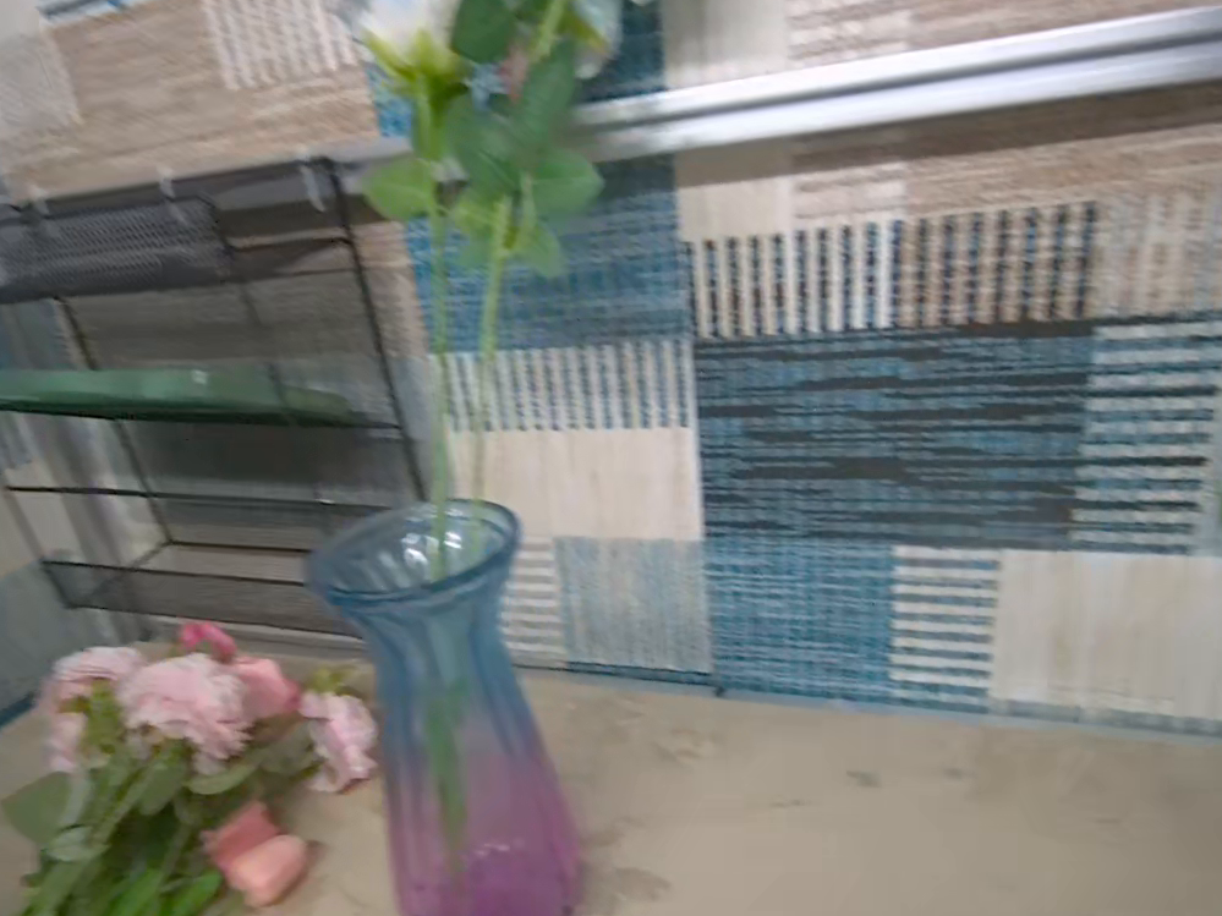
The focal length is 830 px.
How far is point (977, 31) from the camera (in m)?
0.449
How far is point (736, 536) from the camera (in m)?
0.635
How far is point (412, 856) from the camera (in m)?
0.436
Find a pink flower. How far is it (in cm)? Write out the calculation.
Pixel: (336, 713)
Edges: (335, 695), (347, 785)
Size in the image = √((347 − 335)² + (785 − 695)²) = 91 px
True size ≈ 6.2 cm
Distance = focal length × true size ÷ size in the image = 830 × 6.2 ÷ 91 = 56.5 cm
